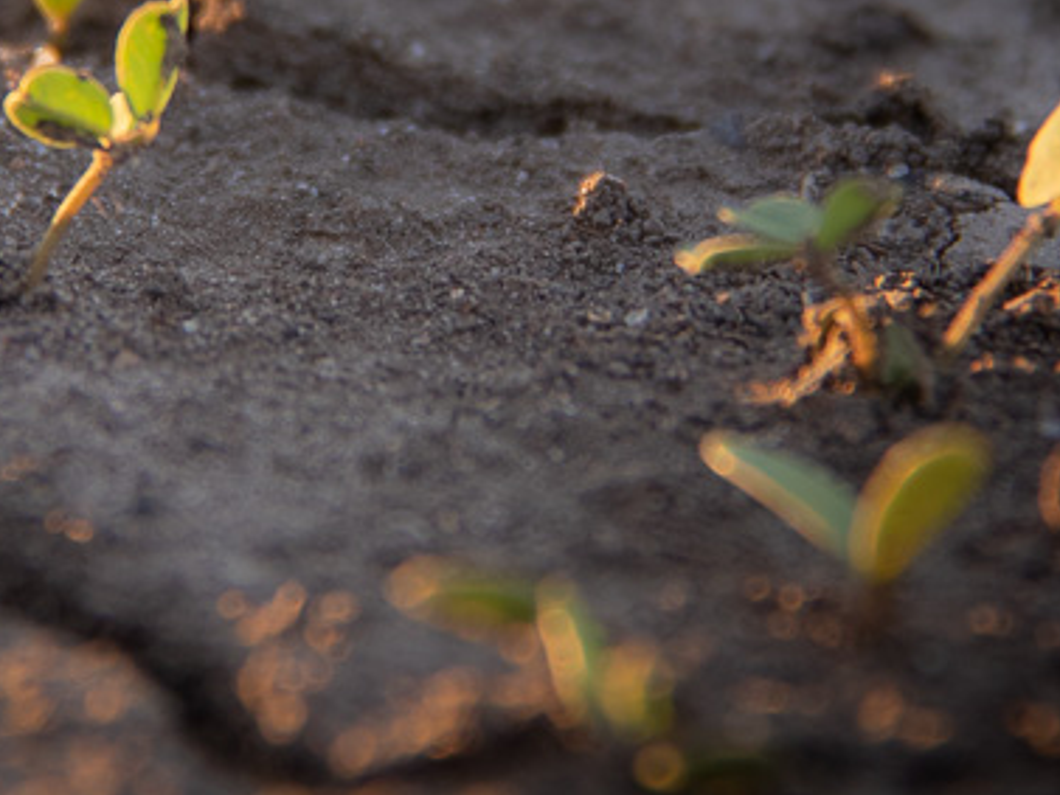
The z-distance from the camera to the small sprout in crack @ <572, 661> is 113 millimeters.
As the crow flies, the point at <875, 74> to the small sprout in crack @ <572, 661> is 71 millimeters.
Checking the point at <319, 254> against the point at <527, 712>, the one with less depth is the point at <527, 712>.
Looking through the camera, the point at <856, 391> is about 139 millimeters away.
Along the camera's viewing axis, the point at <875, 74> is 168 millimeters out.
